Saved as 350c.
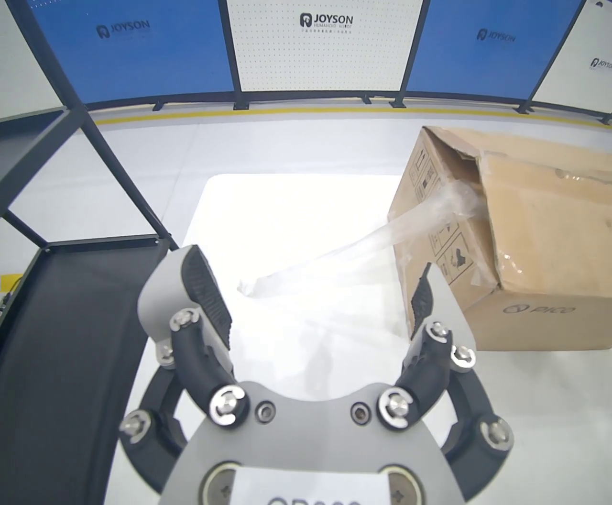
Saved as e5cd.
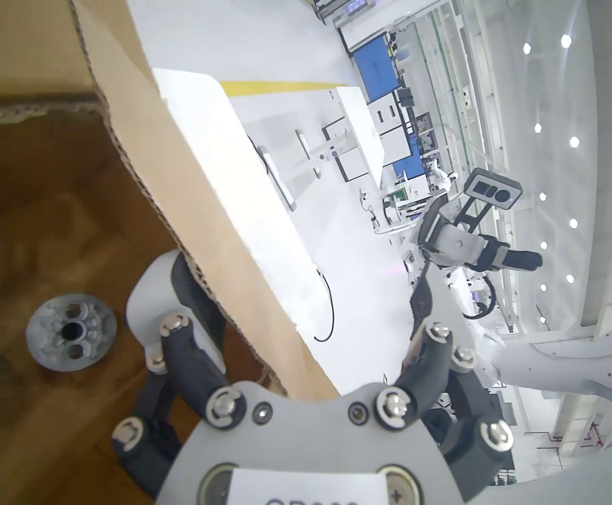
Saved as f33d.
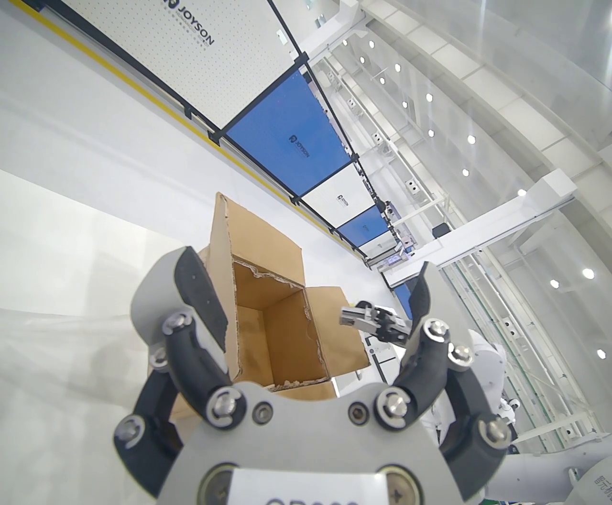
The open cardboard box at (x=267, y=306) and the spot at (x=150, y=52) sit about 2.084 meters from each other.
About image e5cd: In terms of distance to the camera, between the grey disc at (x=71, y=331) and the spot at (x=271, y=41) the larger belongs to the spot at (x=271, y=41).
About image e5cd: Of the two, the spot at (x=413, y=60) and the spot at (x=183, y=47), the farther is the spot at (x=413, y=60).
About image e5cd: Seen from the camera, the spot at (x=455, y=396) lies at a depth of 0.077 meters.
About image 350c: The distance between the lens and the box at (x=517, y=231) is 0.164 meters.
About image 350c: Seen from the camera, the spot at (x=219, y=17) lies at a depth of 1.505 meters.
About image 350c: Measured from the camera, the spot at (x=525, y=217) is 0.168 meters away.
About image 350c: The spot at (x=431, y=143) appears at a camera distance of 0.274 meters.
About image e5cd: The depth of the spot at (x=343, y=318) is 2.128 meters.
